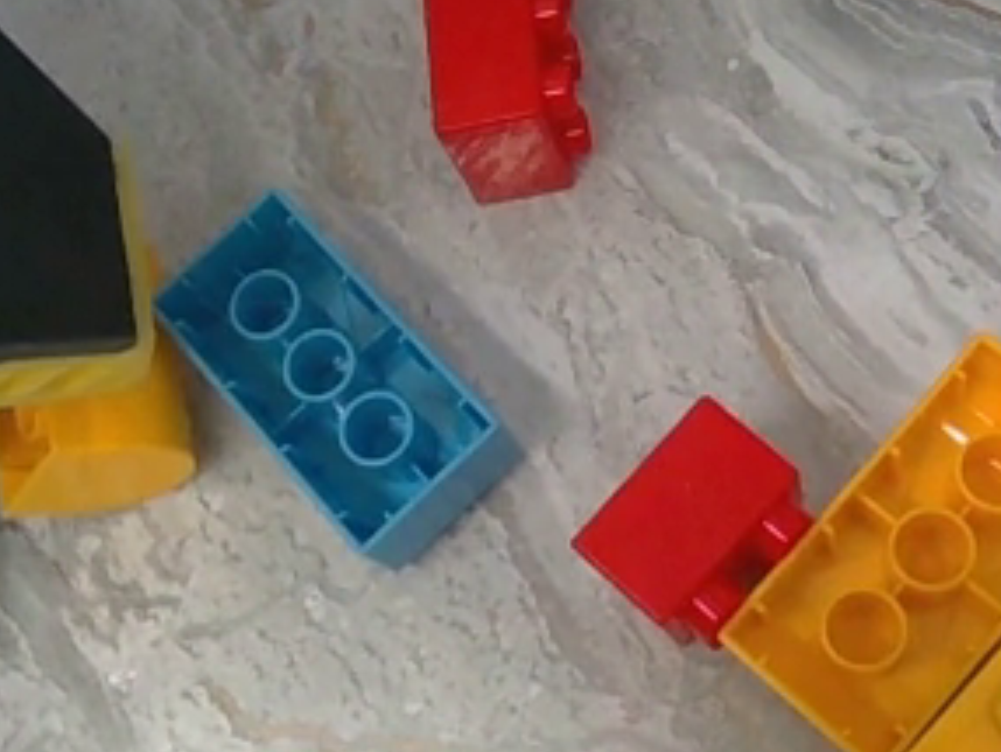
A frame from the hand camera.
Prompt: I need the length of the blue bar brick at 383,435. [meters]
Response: Roughly 0.066m.

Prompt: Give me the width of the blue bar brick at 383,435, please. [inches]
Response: Roughly 1.3in.

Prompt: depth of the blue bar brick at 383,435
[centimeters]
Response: Roughly 24.0cm.

